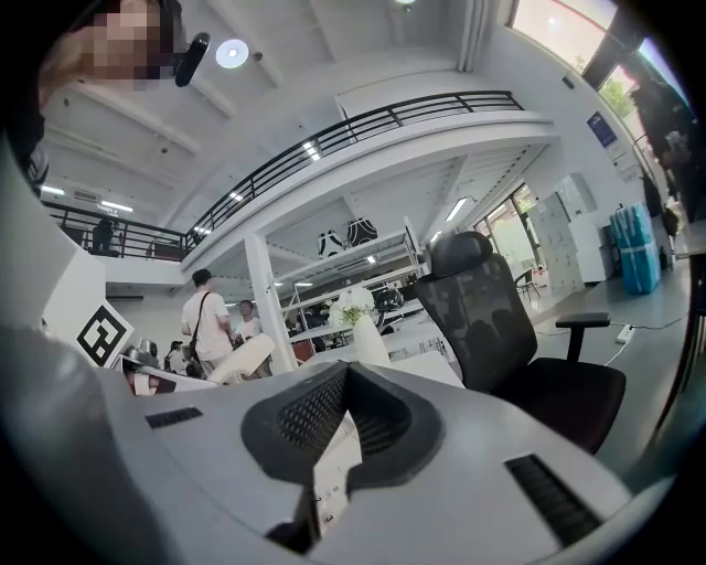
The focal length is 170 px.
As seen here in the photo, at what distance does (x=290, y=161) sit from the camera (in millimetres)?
2355

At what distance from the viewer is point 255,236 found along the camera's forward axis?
222.3cm

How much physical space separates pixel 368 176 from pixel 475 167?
2.386 meters

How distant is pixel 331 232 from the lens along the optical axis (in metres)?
2.135

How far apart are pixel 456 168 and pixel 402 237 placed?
66.61 inches

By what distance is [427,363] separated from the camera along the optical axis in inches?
16.75

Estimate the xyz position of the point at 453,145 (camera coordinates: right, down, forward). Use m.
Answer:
(1.266, -1.658, 1.511)

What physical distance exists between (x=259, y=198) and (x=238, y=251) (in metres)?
1.022

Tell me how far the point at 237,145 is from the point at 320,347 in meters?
4.915

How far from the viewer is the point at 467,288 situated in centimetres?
63.3

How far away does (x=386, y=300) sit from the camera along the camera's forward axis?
1877 millimetres

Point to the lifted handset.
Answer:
(245,359)

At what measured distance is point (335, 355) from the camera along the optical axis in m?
2.148

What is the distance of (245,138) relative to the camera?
2749mm

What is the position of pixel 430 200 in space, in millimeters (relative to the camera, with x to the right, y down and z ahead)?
(1829, -1826, 3378)

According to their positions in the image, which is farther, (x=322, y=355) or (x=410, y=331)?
(x=322, y=355)

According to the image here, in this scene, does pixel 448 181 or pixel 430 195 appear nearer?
pixel 448 181
